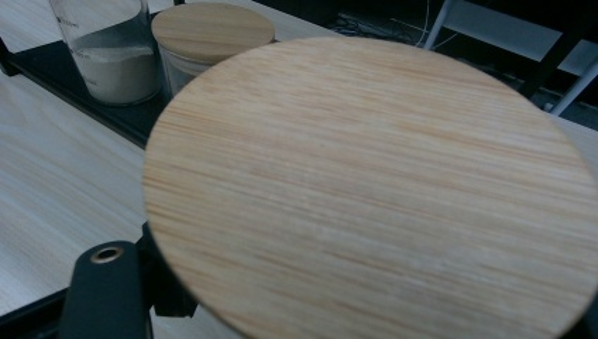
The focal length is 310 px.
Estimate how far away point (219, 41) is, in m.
0.161
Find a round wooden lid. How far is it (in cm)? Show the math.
Position in the image: (206, 31)
Edge pixels: (153, 33), (274, 33)
Span in pixels = 274 − 153 = 121 px
Actual span ≈ 6.4 cm
Depth = focal length × actual span / span in pixels = 310 × 6.4 / 121 = 16.4 cm
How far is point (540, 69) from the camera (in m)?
0.236
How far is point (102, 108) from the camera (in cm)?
23.4
